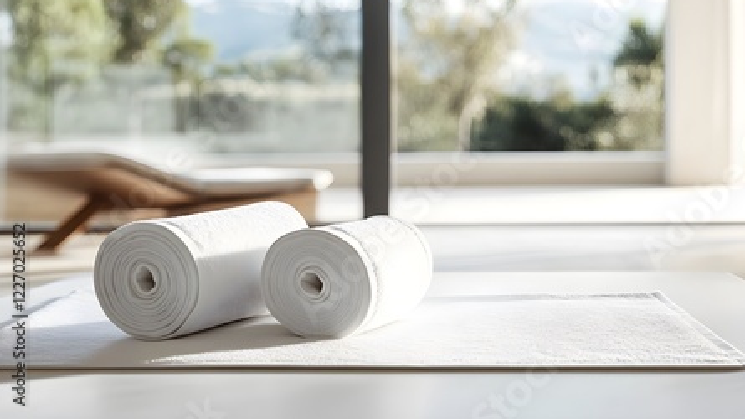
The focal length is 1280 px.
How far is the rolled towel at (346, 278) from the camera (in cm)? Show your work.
Edge pixels: (262, 294), (433, 263)
Actual size ≈ 36.2 cm
Size in pixels = sqrt((433 - 262)^2 + (294 - 263)^2) = 174 px
Depth = focal length * actual size / size in pixels = 1280 * 36.2 / 174 = 266.3 cm
